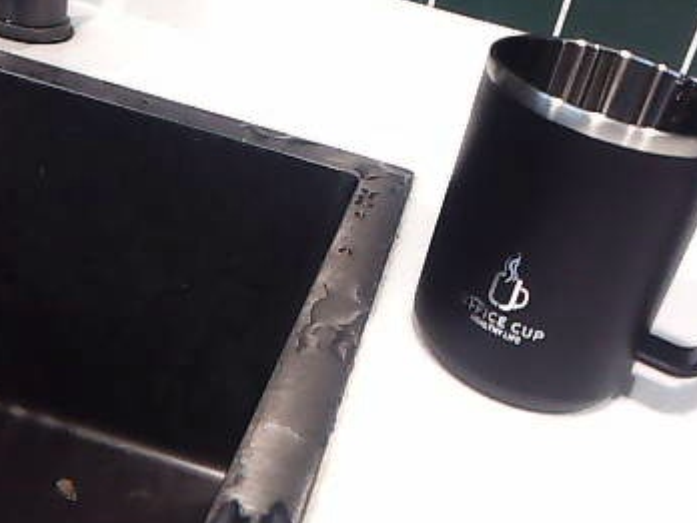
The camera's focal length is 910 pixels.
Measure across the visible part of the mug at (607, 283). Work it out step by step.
Physical span ≈ 12.3 cm
Opposite edges: (568, 410), (672, 73)
Span in pixels = sqrt((672 - 568)^2 + (410 - 73)^2) = 353 px
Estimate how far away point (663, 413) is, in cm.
32.9
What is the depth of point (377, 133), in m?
0.501
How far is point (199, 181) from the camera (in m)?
0.453
